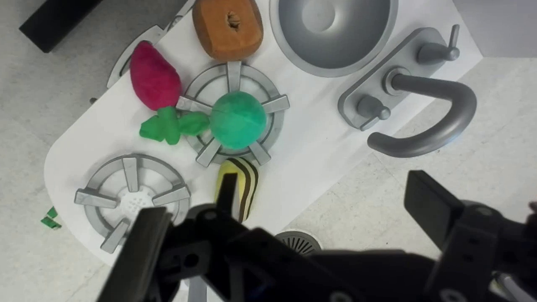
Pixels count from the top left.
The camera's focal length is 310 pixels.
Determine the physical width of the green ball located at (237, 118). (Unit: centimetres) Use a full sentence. The true width of the green ball located at (237, 118) is 6 cm.
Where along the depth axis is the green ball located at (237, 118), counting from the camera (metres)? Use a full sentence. Relative to the camera, the green ball located at (237, 118) sits at a depth of 0.33 m.
